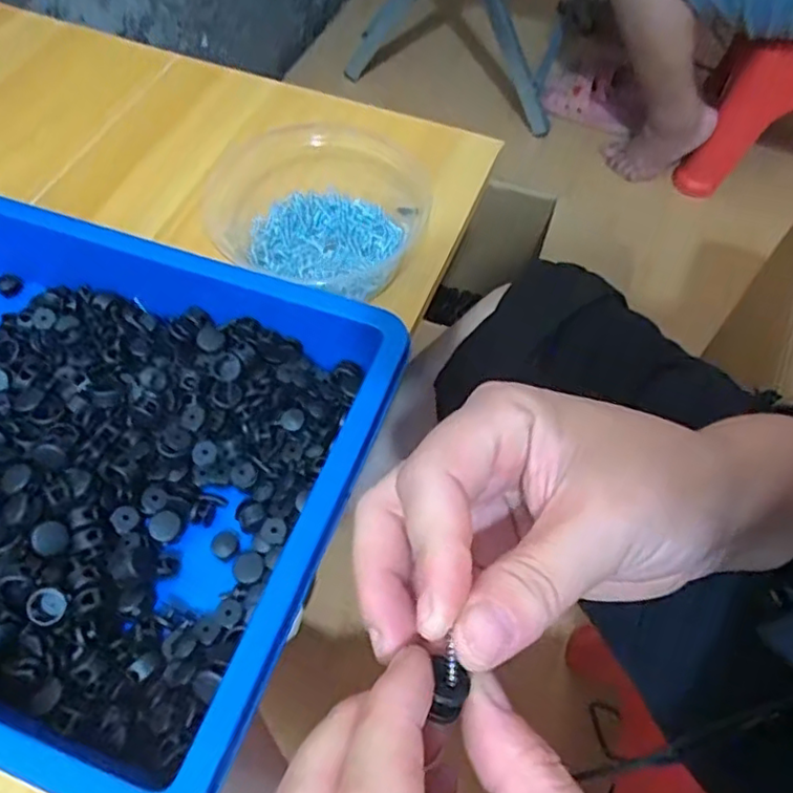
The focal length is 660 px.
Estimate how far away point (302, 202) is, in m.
0.43
